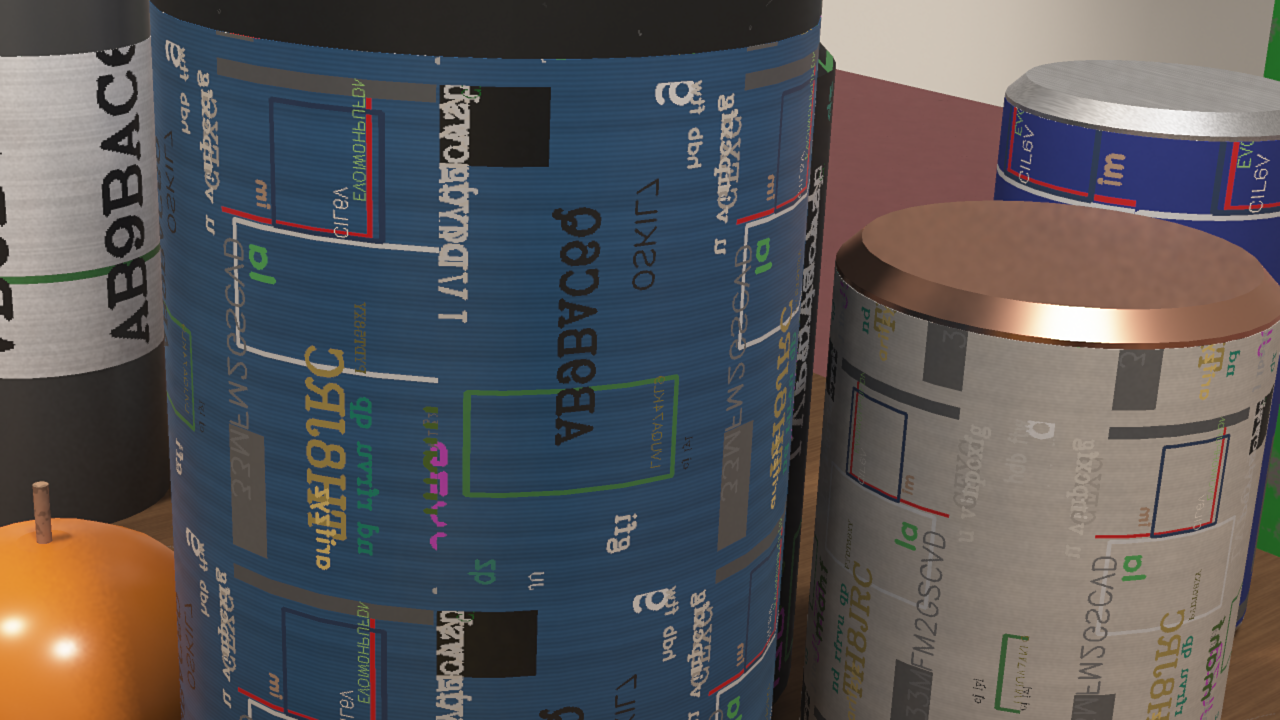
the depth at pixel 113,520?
around 18.0 in

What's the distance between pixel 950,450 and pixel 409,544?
around 3.9 in

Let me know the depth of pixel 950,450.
around 11.5 in

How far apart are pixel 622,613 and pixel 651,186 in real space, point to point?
around 2.2 in

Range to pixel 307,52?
around 8.3 in

